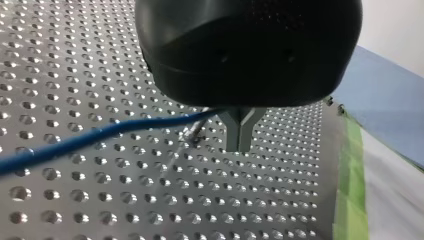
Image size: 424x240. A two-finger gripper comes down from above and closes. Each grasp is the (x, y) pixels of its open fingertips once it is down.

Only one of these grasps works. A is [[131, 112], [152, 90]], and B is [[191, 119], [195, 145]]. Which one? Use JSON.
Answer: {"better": "B", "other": "misses"}

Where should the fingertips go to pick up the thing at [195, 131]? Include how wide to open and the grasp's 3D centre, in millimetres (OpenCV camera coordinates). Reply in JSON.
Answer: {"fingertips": [[165, 101], [196, 157]], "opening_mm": 68, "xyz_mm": [-30, -2, 258]}

